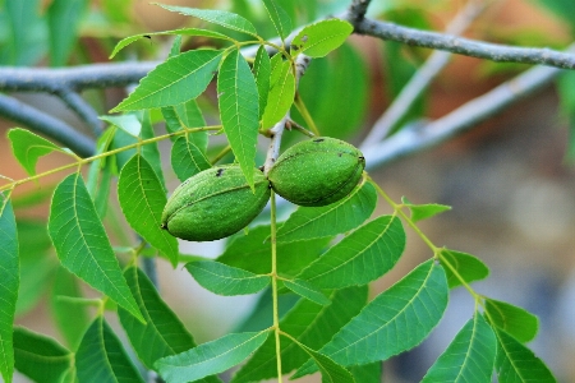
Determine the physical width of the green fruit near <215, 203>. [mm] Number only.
25
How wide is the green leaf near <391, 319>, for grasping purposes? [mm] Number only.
23
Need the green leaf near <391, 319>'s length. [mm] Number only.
69
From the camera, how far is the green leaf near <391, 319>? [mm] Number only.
410
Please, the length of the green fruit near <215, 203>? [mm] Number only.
42
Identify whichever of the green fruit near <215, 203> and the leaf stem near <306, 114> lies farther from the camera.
leaf stem
